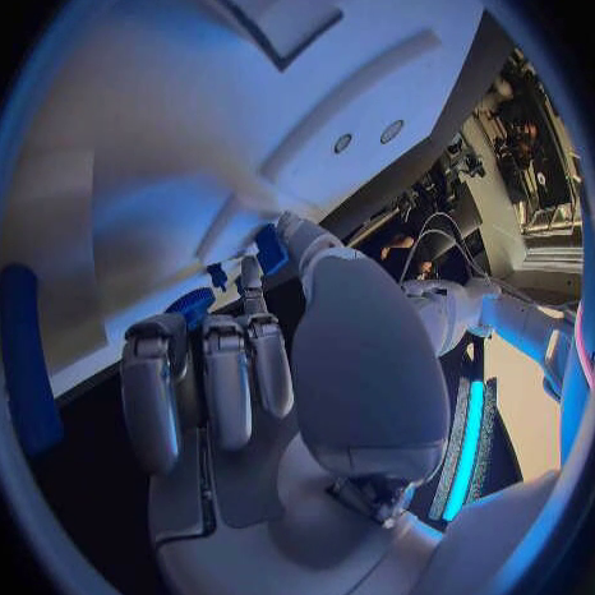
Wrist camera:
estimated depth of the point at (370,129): 0.08 metres
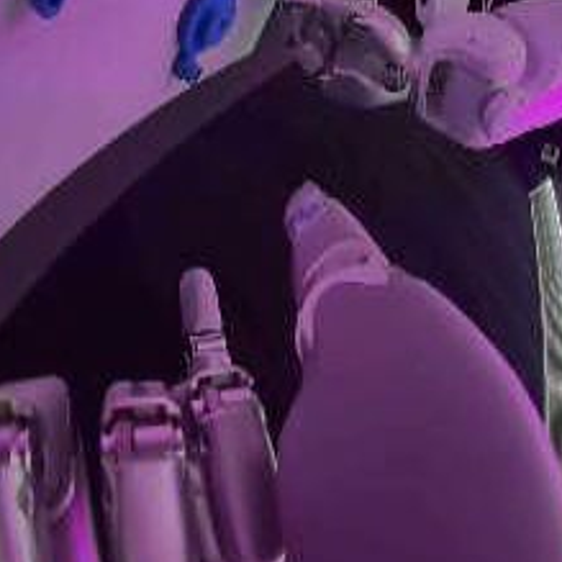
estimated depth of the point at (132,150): 0.33 metres
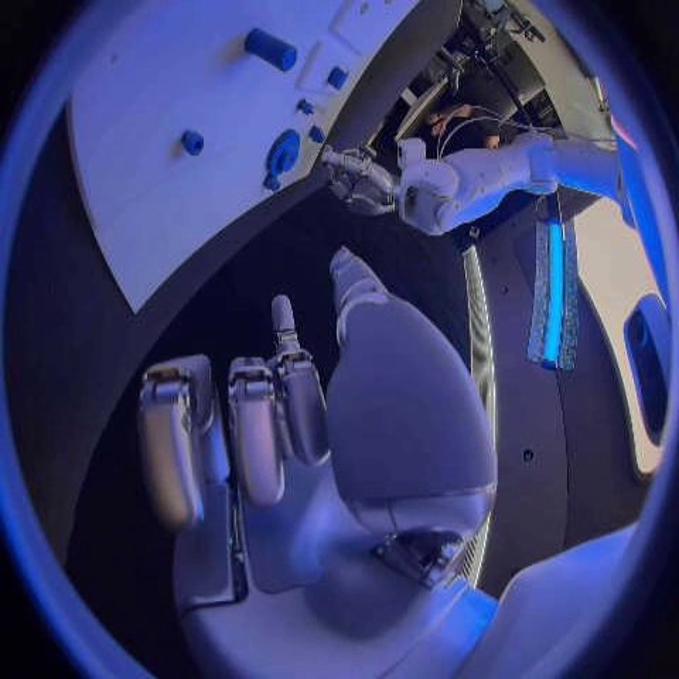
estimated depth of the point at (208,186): 0.15 metres
